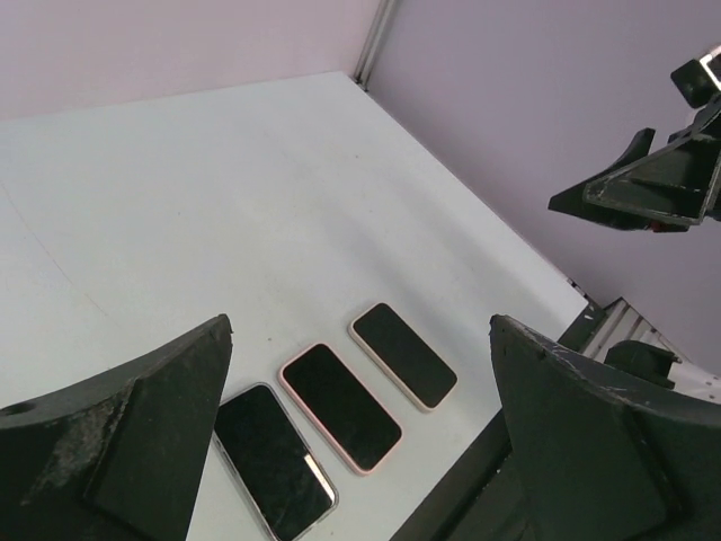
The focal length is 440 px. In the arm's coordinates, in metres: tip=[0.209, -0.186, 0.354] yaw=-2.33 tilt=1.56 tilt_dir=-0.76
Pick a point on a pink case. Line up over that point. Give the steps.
Pink case: at (304, 408)
Spot straight below the gripper: (236, 515)
Error right in the image ≈ 0.053 m
Error up in the image ≈ 0.107 m
Image right, in the arm's axes = (cos(yaw), sin(yaw)) = (cos(-2.33), sin(-2.33)) = (-0.688, -0.725)
Image up, in the arm's axes = (-sin(yaw), cos(yaw)) = (0.725, -0.688)
Move = error right · image right + error up · image up = 0.053 · (-0.688, -0.725) + 0.107 · (0.725, -0.688) = (0.041, -0.112) m
New position = tip + move = (0.209, -0.186) + (0.041, -0.112) = (0.250, -0.298) m
Length of the move = √(0.041² + (-0.112)²) = 0.119 m
Lined up before the move (within 0.02 m)? 0.119 ≥ 0.02, so no
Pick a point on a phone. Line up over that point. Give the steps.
Phone: at (264, 450)
Spot straight below the gripper: (236, 515)
Error right in the image ≈ 0.016 m
Error up in the image ≈ 0.058 m
Image right, in the arm's axes = (cos(yaw), sin(yaw)) = (cos(-2.33), sin(-2.33)) = (-0.688, -0.725)
Image up, in the arm's axes = (-sin(yaw), cos(yaw)) = (0.725, -0.688)
Move = error right · image right + error up · image up = 0.016 · (-0.688, -0.725) + 0.058 · (0.725, -0.688) = (0.031, -0.052) m
New position = tip + move = (0.209, -0.186) + (0.031, -0.052) = (0.240, -0.238) m
Length of the move = √(0.031² + (-0.052)²) = 0.061 m
Lined up before the move (within 0.02 m)? 0.061 ≥ 0.02, so no
